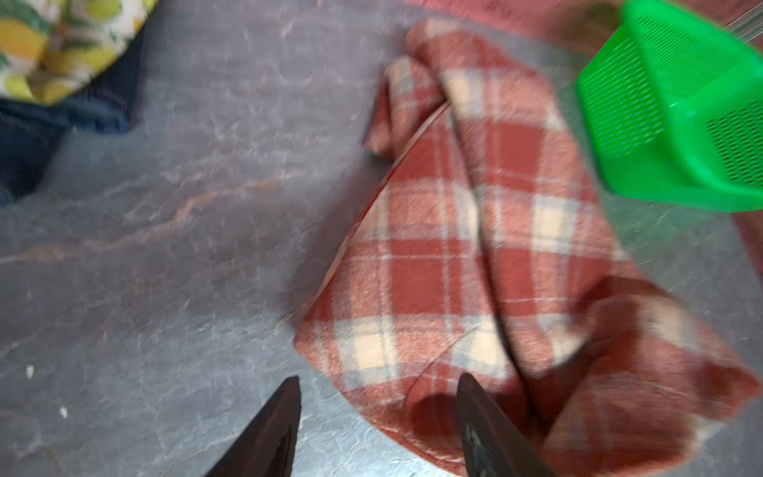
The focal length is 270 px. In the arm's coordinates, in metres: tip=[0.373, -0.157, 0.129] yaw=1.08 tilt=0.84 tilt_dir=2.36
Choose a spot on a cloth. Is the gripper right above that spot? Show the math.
Cloth: at (528, 279)
Where the gripper would land: (333, 365)
Error right in the image ~ 0.154 m
Error up in the image ~ 0.057 m
Image right, in the arm's axes = (cos(yaw), sin(yaw)) = (cos(1.08), sin(1.08)) = (0.471, 0.882)
Image up, in the arm's axes = (-sin(yaw), cos(yaw)) = (-0.882, 0.471)
Move = error right * image right + error up * image up = 0.154 * (0.471, 0.882) + 0.057 * (-0.882, 0.471) = (0.022, 0.163) m
Goal = tip + move = (0.373, -0.157) + (0.022, 0.163) = (0.395, 0.006) m
Length of the move = sqrt(0.022**2 + 0.163**2) = 0.164 m
Lined up (within 0.02 m)? 0.164 >= 0.02, so no
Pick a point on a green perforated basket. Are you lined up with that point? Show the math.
Green perforated basket: at (634, 82)
Where the gripper would land: (333, 365)
Error right in the image ~ 0.338 m
Error up in the image ~ 0.284 m
Image right, in the arm's axes = (cos(yaw), sin(yaw)) = (cos(1.08), sin(1.08)) = (0.471, 0.882)
Image up, in the arm's axes = (-sin(yaw), cos(yaw)) = (-0.882, 0.471)
Move = error right * image right + error up * image up = 0.338 * (0.471, 0.882) + 0.284 * (-0.882, 0.471) = (-0.091, 0.432) m
Goal = tip + move = (0.373, -0.157) + (-0.091, 0.432) = (0.282, 0.275) m
Length of the move = sqrt((-0.091)**2 + 0.432**2) = 0.441 m
Lined up (within 0.02 m)? 0.441 >= 0.02, so no
